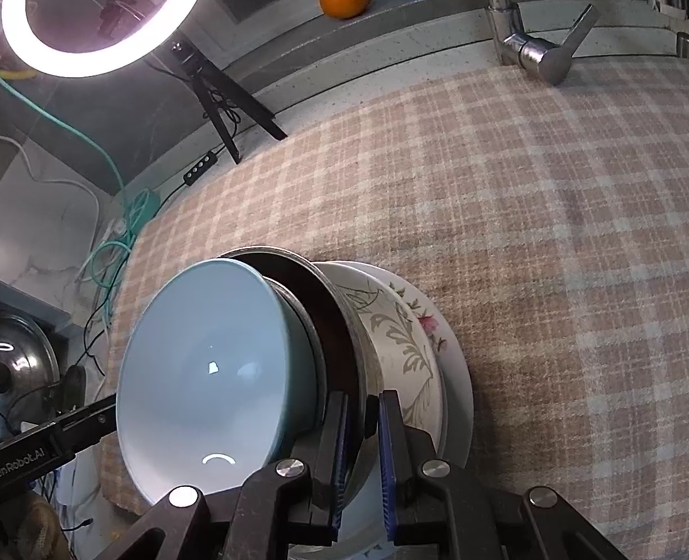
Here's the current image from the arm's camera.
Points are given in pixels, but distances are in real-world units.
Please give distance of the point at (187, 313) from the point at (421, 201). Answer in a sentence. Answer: They're about 18.9 centimeters apart.
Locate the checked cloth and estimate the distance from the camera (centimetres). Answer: (585, 256), 18.5 centimeters
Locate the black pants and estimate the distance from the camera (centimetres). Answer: I can't tell, because I don't see any black pants.
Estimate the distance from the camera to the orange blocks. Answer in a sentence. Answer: This photo doesn't show any orange blocks.
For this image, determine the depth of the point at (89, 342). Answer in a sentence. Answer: I'd estimate 52.8 centimeters.
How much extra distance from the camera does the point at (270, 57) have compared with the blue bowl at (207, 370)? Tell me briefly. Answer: Roughly 29.9 centimeters farther from the camera.
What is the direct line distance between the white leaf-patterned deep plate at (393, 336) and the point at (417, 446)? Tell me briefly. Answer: About 10.2 centimeters, straight-line.
